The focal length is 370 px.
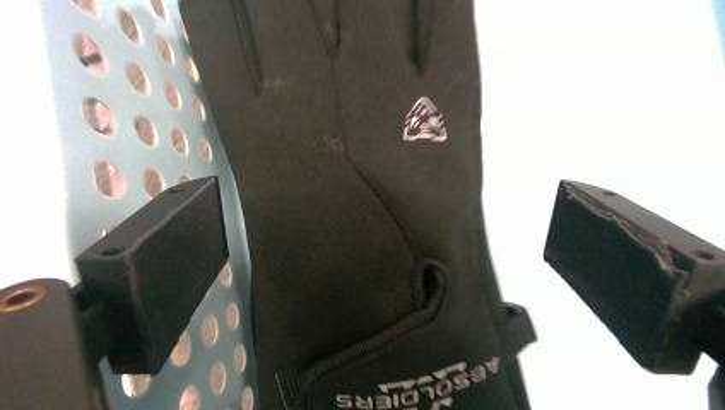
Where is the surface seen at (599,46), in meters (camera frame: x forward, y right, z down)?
(0.139, 0.089, -0.060)

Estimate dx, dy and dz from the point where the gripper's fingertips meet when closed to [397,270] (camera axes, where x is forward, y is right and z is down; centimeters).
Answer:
(0.1, 0.5, 2.4)

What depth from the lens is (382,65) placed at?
0.11m

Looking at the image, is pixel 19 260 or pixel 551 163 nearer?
pixel 19 260

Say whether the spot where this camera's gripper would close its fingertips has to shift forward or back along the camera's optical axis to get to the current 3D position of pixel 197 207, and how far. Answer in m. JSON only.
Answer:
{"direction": "back", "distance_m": 0.028}

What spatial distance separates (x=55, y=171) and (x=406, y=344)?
95mm

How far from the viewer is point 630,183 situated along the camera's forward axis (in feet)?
0.45

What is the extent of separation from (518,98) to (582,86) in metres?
0.02

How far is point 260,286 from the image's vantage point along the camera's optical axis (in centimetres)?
11.6

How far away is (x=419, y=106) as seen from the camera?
114 mm

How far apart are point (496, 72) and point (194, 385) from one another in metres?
0.14

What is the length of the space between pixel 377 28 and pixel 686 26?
0.392ft

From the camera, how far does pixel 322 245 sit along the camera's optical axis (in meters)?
0.11

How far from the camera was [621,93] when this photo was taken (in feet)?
0.45

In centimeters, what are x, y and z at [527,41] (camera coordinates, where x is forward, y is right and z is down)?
(14.0, 6.3, -6.2)

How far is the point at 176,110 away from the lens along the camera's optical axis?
12.0 centimetres

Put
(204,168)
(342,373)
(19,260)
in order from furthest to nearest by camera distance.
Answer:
(204,168)
(342,373)
(19,260)

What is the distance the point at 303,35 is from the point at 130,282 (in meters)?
0.09

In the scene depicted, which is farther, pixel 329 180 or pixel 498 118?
pixel 498 118

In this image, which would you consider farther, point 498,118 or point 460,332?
point 498,118

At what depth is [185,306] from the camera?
2.96 inches

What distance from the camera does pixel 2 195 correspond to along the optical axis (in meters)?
0.07

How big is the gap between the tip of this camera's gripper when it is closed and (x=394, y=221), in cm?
1.0

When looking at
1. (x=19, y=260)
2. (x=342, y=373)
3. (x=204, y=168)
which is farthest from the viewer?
(x=204, y=168)

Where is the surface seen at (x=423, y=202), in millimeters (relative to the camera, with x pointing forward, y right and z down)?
(111, 18, -1)

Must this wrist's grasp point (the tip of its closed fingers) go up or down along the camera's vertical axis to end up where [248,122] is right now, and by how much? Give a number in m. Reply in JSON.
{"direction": "up", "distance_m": 0.022}

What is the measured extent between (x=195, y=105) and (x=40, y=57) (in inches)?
2.15
